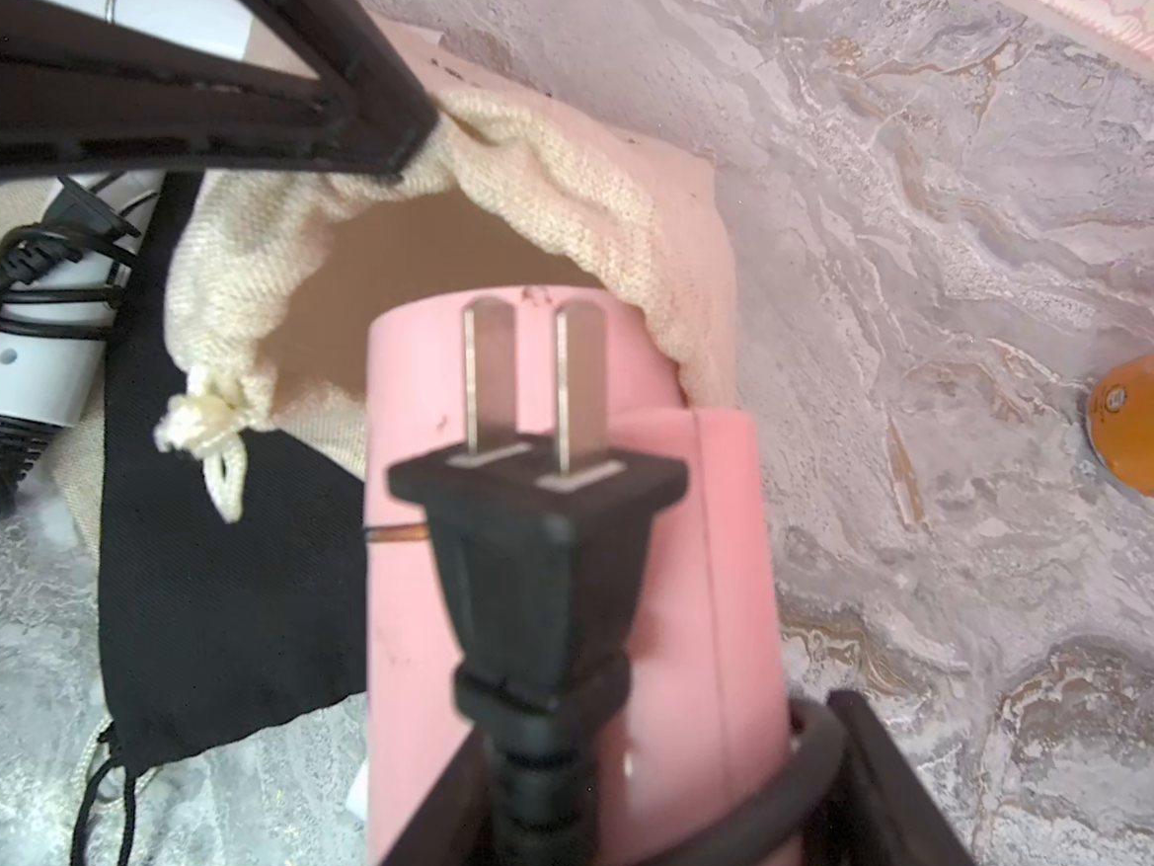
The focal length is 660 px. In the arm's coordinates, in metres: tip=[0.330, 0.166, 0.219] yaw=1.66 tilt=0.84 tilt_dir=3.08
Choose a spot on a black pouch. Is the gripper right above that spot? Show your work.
Black pouch: pixel (233, 606)
Where the gripper would land: (669, 734)
Gap right in the picture ≈ -0.135 m
Gap up in the picture ≈ 0.019 m
Picture right, in the arm's axes = (cos(yaw), sin(yaw)) = (cos(1.66), sin(1.66)) = (-0.089, 0.996)
Picture up, in the arm's axes = (-sin(yaw), cos(yaw)) = (-0.996, -0.089)
Move = gap right · picture right + gap up · picture up = -0.135 · (-0.089, 0.996) + 0.019 · (-0.996, -0.089) = (-0.007, -0.136) m
New position = tip + move = (0.330, 0.166) + (-0.007, -0.136) = (0.323, 0.030) m
Length of the move = √((-0.007)² + (-0.136)²) = 0.136 m
Lined up (within 0.02 m)? 0.136 ≥ 0.02, so no
